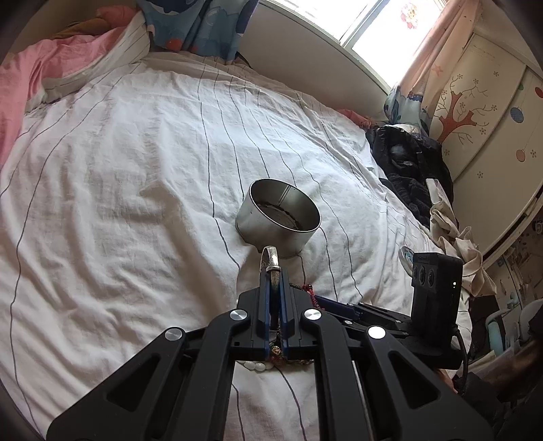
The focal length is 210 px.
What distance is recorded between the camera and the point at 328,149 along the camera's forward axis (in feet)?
2.240

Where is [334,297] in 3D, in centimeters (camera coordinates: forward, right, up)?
(25.0, 8.3, -9.8)

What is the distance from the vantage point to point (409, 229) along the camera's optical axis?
550mm

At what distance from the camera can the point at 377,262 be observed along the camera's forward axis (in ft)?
1.114

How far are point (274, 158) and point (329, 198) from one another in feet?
0.439

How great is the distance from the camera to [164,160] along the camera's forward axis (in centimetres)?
22.0

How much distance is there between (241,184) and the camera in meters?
0.313

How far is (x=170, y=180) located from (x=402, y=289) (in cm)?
40.7

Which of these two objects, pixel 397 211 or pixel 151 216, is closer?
pixel 151 216

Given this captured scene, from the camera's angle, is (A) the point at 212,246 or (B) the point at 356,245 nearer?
(A) the point at 212,246

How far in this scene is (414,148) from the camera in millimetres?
719

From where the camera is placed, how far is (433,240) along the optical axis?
1.874ft

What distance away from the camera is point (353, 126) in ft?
3.279

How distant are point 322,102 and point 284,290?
4.104ft

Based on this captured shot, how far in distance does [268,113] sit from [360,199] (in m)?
0.410

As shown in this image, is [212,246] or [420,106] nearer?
[212,246]

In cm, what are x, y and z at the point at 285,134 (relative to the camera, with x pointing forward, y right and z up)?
(55.9, 4.4, 24.6)

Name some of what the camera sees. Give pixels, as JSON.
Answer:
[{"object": "thin silver bangle", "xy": [269, 257]}, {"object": "painted wardrobe", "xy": [482, 108]}]
